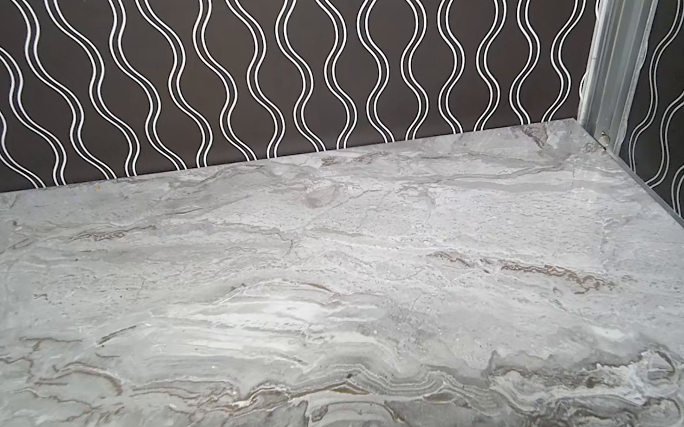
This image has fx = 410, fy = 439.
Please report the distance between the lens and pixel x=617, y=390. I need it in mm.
186
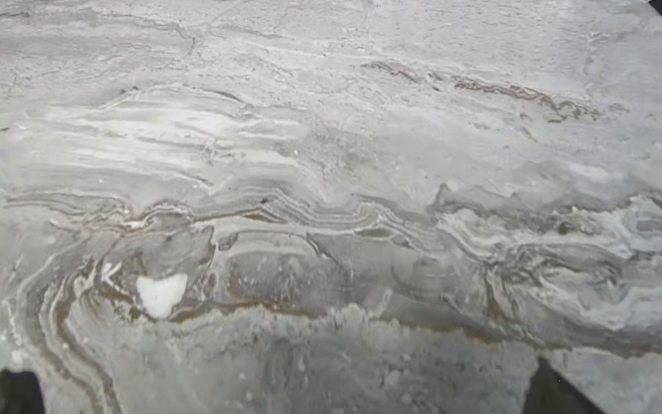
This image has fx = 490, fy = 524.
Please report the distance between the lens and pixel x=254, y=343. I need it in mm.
194
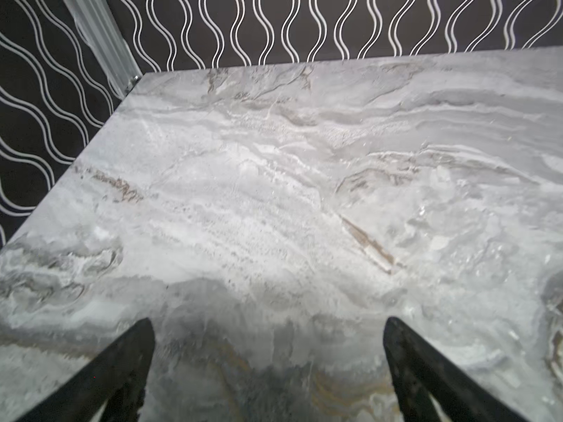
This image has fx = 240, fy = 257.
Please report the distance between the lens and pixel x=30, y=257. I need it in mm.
180
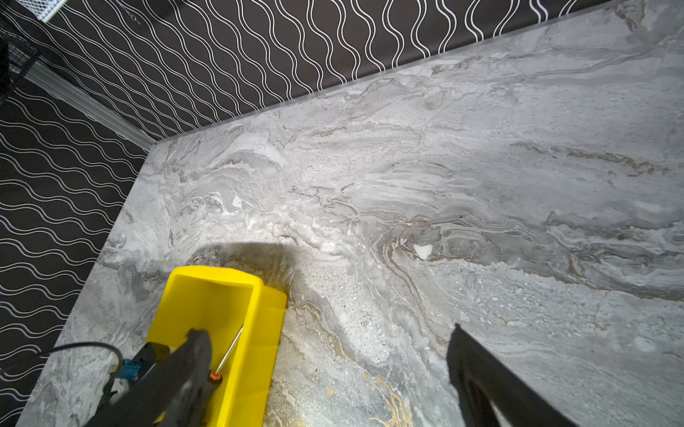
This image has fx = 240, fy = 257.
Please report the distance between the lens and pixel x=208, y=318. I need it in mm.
390
